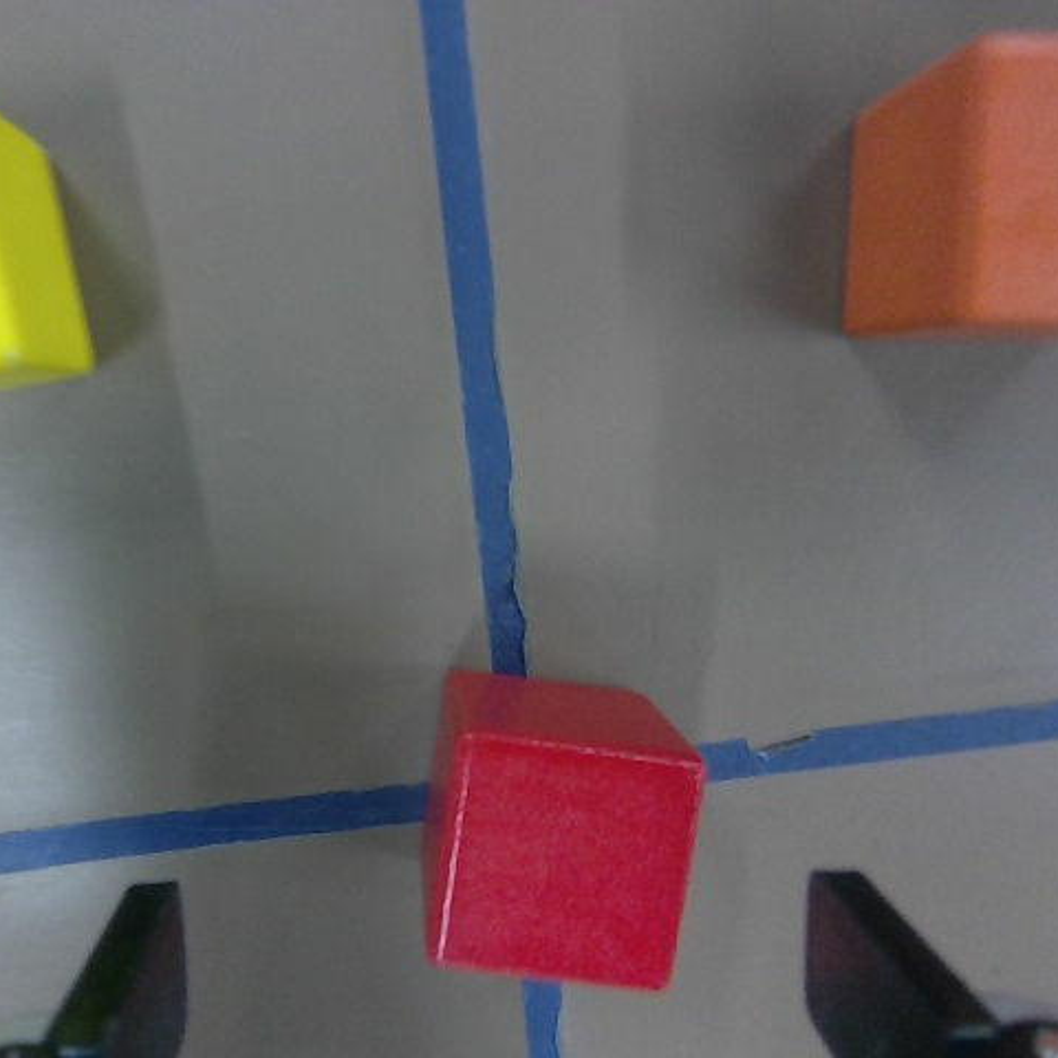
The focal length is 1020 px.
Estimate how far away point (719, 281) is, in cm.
22.8
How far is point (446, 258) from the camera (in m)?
0.227
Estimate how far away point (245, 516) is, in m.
0.234
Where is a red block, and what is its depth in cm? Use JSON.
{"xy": [565, 783], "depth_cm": 19.6}
